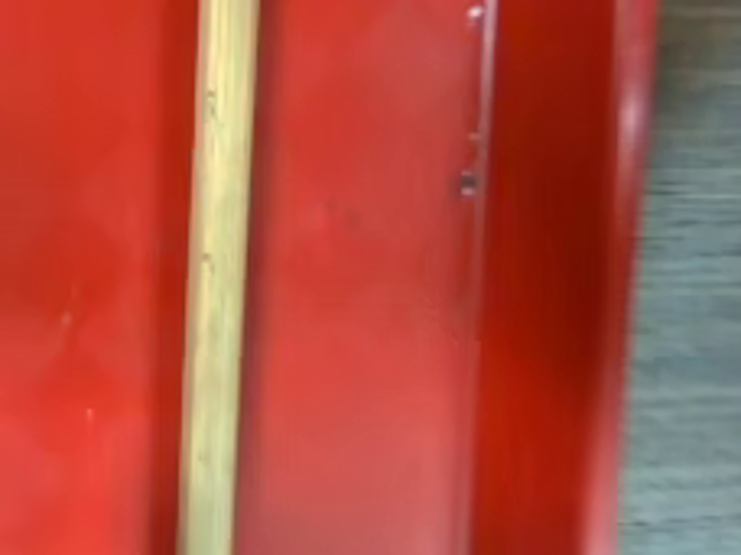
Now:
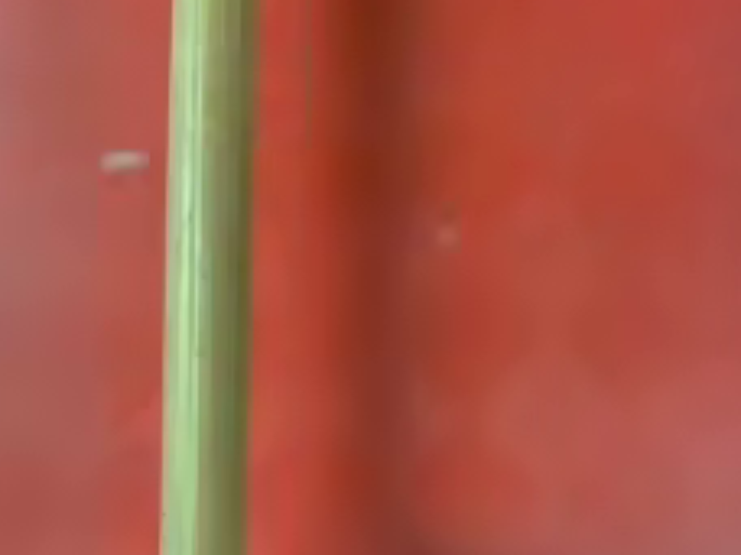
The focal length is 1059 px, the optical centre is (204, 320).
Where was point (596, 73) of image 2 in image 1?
[175, 191]
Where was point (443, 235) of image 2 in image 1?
[54, 323]
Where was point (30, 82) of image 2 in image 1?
out of view
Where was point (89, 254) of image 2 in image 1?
out of view
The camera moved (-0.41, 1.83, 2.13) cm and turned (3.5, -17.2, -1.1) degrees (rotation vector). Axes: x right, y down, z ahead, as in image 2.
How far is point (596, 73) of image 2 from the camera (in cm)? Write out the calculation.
Match in image 1: (175, 191)
Lens distortion: small
With the camera's turn undone = (175, 191) rotated by (-3.5, 17.2, 1.1) degrees = (502, 256)
Shift in y = 256 - 73 = 183 px
Pixels from centre = 256 - 320 = -64 px
Depth = (focal length × move down - pixels from centre × move ahead) / shift = (1059 × 1.83 - (-64) × 2.13) / 183 = (1937.97 - (-136.32)) / 183 = 2074.29 / 183 = 11.3 cm
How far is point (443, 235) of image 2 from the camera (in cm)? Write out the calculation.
Match in image 1: (54, 323)
Lens distortion: small
With the camera's turn undone = (54, 323) rotated by (-3.5, 17.2, 1.1) degrees = (374, 389)
Shift in y = 389 - 235 = 154 px
Pixels from centre = 389 - 320 = 69 px
Depth = (focal length × move down - pixels from centre × move ahead) / shift = (1059 × 1.83 - 69 × 2.13) / 154 = (1937.97 - 146.97) / 154 = 1791 / 154 = 11.6 cm
